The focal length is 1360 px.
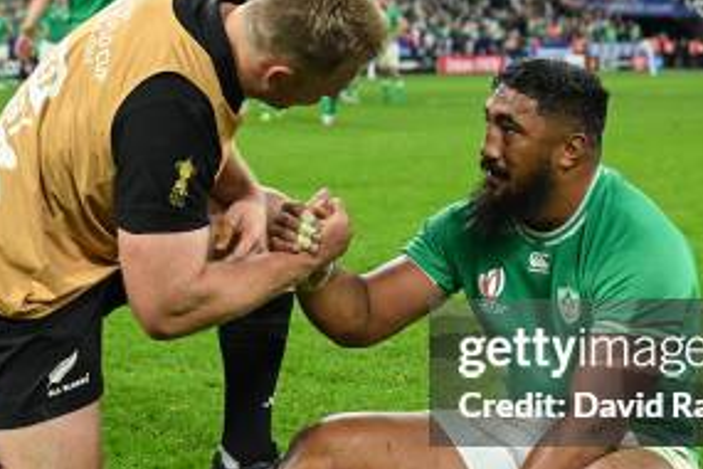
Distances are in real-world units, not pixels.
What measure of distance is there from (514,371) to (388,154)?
11522 millimetres

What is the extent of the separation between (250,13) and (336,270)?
86 centimetres

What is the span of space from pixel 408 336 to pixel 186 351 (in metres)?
1.03

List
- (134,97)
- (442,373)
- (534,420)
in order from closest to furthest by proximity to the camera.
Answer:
(134,97) < (534,420) < (442,373)

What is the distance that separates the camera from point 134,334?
20.6 ft

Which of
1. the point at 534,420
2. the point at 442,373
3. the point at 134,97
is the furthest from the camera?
the point at 442,373

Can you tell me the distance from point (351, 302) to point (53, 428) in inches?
35.4

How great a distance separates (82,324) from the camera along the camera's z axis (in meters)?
3.58

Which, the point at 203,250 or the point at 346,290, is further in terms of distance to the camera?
the point at 346,290

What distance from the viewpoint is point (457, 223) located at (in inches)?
153

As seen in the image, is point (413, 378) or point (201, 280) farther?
point (413, 378)

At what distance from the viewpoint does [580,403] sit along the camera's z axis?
3.31 meters

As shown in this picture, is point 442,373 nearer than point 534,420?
No

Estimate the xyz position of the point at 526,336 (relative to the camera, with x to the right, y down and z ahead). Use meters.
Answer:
(0.48, 0.28, 3.79)

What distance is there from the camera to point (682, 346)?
3.48 metres

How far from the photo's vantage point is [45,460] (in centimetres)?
350

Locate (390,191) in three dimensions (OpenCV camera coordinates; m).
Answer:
(0.34, -0.37, 11.67)

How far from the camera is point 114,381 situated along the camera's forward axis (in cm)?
543

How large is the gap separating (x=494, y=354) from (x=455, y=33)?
46985 millimetres

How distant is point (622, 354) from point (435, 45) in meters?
45.3

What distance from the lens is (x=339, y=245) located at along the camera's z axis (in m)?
3.51

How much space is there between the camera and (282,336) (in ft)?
13.3

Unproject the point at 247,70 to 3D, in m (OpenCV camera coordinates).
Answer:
(-0.25, -0.40, 3.28)
